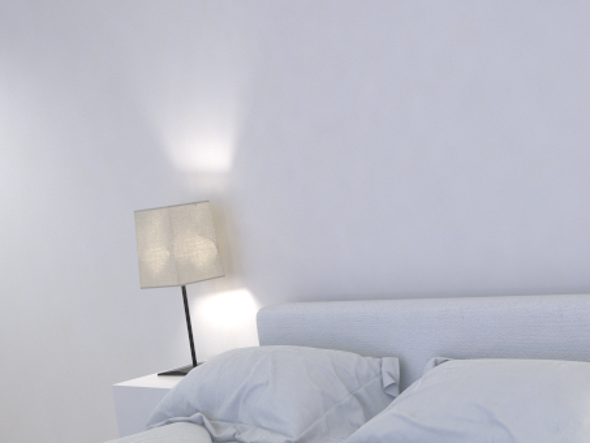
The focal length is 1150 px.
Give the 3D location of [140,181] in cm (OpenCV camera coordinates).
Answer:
(-59, -15, 449)

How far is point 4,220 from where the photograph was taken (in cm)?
537

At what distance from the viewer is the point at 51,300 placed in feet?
16.9

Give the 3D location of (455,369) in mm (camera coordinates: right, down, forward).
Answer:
(395, 365, 2826)

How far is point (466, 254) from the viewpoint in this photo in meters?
3.27

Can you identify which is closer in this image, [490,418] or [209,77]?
[490,418]

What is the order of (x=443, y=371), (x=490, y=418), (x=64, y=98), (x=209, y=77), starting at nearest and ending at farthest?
(x=490, y=418), (x=443, y=371), (x=209, y=77), (x=64, y=98)

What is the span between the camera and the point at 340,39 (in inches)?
140

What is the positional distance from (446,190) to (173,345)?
1.57m

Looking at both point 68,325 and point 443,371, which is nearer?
point 443,371

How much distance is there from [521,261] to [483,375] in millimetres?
518

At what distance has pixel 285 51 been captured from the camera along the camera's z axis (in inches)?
148

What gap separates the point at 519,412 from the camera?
100 inches

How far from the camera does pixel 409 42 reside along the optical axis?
10.9 ft

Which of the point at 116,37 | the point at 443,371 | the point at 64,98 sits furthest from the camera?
the point at 64,98

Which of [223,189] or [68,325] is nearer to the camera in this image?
[223,189]

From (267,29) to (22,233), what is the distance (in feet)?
6.44

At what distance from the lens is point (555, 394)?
252cm

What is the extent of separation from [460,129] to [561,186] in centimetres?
38

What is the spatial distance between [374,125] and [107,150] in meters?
1.51

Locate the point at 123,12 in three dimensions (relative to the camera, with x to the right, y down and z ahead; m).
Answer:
(-0.65, -0.79, 4.43)

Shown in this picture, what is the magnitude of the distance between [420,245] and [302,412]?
64cm

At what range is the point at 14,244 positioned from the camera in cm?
532
